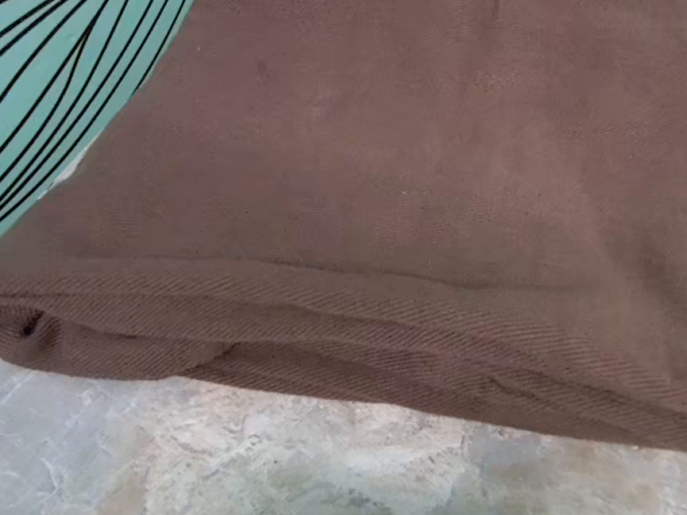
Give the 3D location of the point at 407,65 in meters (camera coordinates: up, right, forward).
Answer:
(0.079, 0.031, 0.243)

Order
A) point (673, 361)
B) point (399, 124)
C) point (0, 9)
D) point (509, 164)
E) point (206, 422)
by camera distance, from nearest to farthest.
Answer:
point (673, 361), point (206, 422), point (509, 164), point (399, 124), point (0, 9)

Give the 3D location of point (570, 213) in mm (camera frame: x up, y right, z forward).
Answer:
(15, 85, 188)

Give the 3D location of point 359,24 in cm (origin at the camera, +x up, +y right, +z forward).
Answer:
(9.9, 1.0, 25.8)

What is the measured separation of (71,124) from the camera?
0.344 m

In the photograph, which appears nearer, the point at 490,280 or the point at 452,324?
the point at 452,324

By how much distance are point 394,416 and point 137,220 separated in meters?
0.110

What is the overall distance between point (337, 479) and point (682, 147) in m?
0.171

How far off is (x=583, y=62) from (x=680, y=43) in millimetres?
43

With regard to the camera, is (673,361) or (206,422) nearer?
(673,361)

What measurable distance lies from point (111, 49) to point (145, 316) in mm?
237

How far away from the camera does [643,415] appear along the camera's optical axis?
133 millimetres

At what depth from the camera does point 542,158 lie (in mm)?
205

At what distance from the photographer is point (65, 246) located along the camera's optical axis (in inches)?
7.84

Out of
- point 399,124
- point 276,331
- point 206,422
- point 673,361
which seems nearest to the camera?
point 673,361

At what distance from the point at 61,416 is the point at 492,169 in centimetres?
17.0

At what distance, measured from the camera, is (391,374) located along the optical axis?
0.555 feet

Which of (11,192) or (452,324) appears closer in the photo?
(452,324)

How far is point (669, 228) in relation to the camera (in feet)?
0.562

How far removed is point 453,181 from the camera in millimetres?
207

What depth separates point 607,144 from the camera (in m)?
0.200

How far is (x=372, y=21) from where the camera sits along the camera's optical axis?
25.7cm

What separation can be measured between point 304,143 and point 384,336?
0.105 metres
